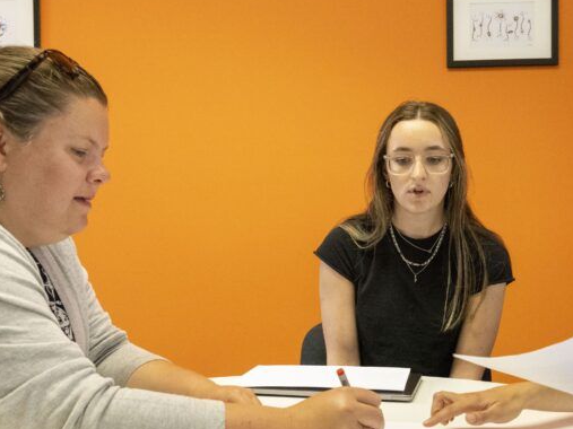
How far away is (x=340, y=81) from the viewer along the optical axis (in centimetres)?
276

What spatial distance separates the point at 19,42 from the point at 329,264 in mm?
1487

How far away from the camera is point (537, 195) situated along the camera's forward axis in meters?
2.62

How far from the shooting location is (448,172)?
2066mm

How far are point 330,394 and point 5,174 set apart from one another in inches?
22.8

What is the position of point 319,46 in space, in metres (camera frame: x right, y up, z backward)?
(0.12, 0.58, -2.77)

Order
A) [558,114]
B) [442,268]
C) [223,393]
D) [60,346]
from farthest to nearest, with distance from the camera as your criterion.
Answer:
[558,114] > [442,268] > [223,393] > [60,346]

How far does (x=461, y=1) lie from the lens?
2.64 metres

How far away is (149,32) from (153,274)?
0.86 metres

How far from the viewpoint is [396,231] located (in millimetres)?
2142

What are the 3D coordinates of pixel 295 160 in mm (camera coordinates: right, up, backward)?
(37, 187, -2792)

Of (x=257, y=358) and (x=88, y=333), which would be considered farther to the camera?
(x=257, y=358)

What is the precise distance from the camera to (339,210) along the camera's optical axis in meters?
2.77

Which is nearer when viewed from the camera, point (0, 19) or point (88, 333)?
point (88, 333)

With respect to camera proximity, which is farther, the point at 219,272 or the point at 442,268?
the point at 219,272

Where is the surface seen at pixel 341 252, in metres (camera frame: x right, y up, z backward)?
(0.15, -0.10, -2.14)

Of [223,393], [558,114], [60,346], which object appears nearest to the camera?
[60,346]

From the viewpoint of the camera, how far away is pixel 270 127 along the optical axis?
9.21 ft

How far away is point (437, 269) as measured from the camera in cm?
208

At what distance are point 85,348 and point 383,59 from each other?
5.43 ft

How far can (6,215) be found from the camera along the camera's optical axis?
49.0 inches

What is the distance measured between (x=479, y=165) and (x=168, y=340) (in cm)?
128

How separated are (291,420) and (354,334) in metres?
1.07
